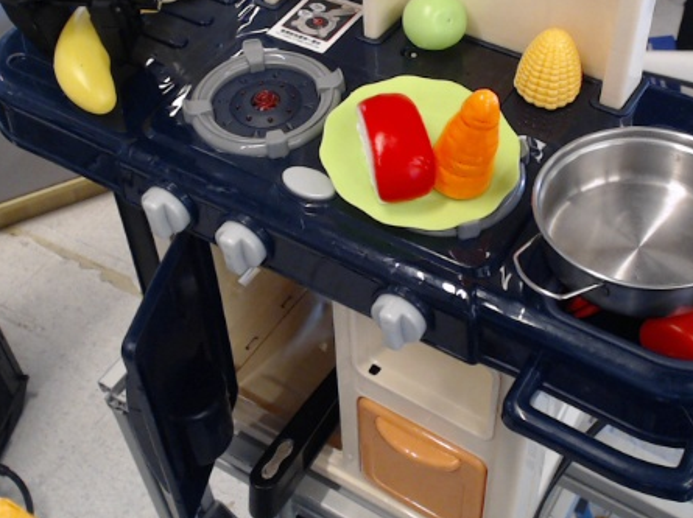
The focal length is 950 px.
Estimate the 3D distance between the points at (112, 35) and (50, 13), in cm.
4.9
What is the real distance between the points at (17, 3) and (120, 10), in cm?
5.3
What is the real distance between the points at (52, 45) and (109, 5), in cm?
6.7
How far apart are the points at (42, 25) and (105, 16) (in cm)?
5.1
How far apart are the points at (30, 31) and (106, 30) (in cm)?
4.7
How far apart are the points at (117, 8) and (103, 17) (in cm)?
0.9
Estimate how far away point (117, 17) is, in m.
0.49
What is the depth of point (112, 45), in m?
0.51
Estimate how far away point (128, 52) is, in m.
0.52
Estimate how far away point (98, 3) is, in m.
0.48
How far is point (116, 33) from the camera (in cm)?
49.9
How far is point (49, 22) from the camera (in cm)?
52.1
